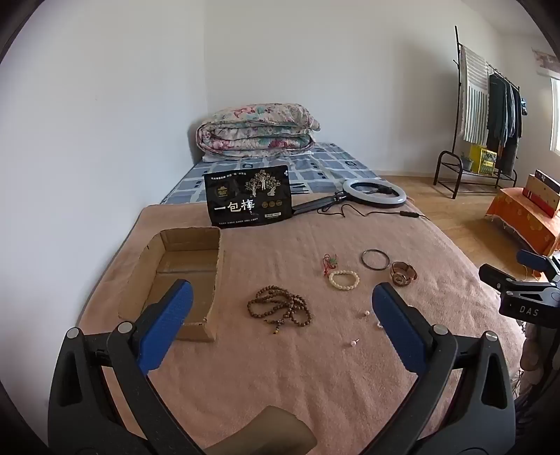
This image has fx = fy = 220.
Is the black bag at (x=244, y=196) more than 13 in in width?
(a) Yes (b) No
(b)
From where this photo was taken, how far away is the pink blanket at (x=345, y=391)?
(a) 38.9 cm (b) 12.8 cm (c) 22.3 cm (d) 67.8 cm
(c)
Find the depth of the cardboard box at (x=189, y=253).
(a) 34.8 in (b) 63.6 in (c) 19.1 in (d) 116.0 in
(c)
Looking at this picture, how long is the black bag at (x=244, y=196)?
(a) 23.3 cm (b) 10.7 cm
(a)
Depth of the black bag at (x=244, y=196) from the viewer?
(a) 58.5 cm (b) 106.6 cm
(a)
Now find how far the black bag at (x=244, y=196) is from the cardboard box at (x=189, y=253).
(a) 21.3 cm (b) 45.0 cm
(a)
